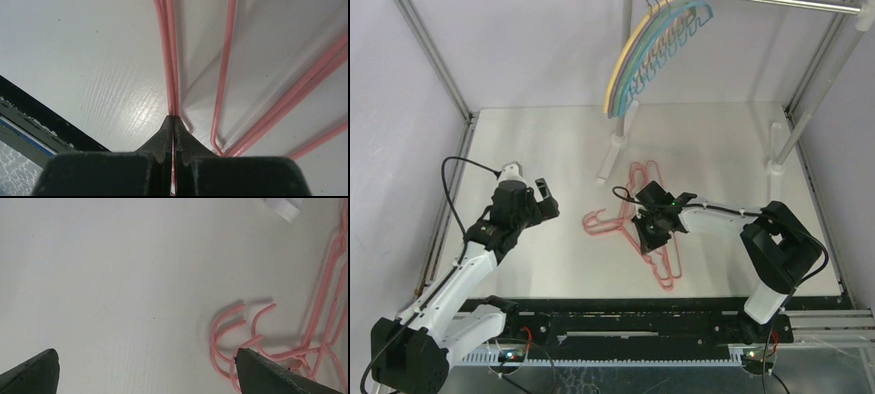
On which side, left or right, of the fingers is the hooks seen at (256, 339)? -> Right
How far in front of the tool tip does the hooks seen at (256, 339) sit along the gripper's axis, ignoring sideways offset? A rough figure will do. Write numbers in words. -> Ten centimetres
